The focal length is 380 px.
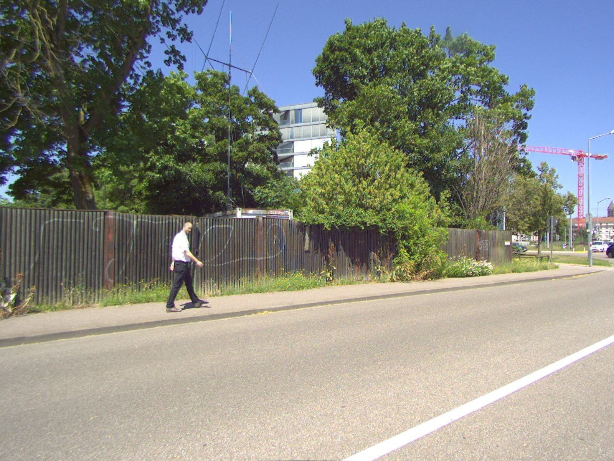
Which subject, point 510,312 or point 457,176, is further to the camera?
point 457,176

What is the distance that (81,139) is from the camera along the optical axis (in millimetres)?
16132

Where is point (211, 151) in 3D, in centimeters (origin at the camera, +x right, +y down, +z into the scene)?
(-707, -567, 2812)

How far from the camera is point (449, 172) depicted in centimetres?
2428

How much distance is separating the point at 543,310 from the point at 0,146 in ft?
58.3

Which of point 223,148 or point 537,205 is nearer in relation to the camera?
point 223,148

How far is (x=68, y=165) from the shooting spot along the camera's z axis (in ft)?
47.6

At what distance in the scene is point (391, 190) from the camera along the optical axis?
16.7 meters

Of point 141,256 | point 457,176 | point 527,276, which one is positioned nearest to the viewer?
point 141,256

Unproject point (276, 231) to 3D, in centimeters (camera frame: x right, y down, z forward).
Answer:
(-93, 2, 1148)

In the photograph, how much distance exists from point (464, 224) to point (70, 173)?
61.2ft

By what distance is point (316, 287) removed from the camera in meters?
11.0

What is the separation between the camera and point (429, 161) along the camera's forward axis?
20.7m

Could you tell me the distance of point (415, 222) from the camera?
1500 centimetres

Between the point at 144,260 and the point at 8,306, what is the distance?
2.70 m

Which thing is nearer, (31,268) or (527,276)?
(31,268)

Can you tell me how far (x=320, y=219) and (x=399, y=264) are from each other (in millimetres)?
4085

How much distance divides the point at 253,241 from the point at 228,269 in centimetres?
107

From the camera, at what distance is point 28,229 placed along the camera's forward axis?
309 inches

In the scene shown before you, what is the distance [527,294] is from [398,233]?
5.16m

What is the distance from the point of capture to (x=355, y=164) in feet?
60.3

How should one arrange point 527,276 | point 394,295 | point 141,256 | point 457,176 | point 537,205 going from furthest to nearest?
1. point 537,205
2. point 457,176
3. point 527,276
4. point 394,295
5. point 141,256

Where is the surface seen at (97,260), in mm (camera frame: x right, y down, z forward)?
(-4754, 656, 8589)
